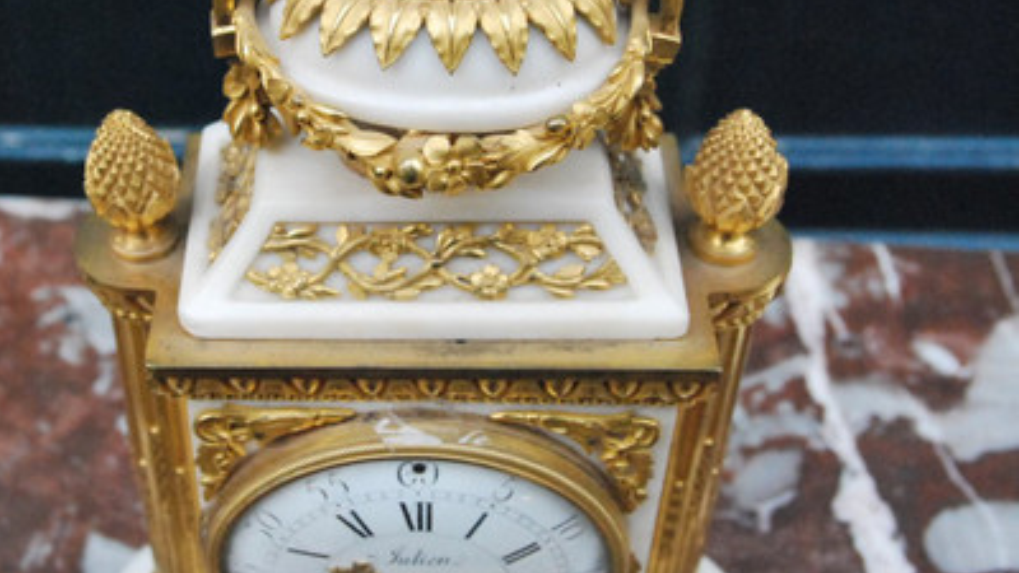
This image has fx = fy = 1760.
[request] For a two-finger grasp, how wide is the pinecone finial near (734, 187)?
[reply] I'd put it at 27mm.
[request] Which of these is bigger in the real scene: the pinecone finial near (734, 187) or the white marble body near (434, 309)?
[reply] The white marble body wins.
